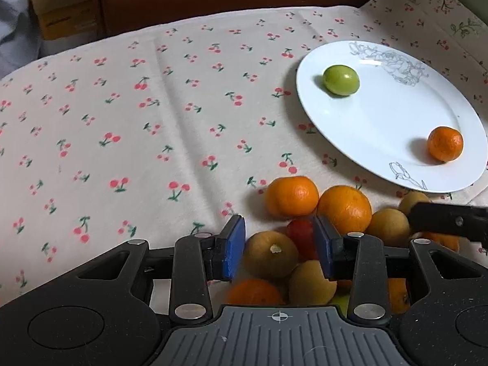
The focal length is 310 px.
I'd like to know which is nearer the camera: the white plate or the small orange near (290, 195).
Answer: The small orange.
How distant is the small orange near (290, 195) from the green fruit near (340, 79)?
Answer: 13.1 cm.
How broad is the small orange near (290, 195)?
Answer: 3.2 cm.
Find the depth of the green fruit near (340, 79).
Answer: 26.1 cm.
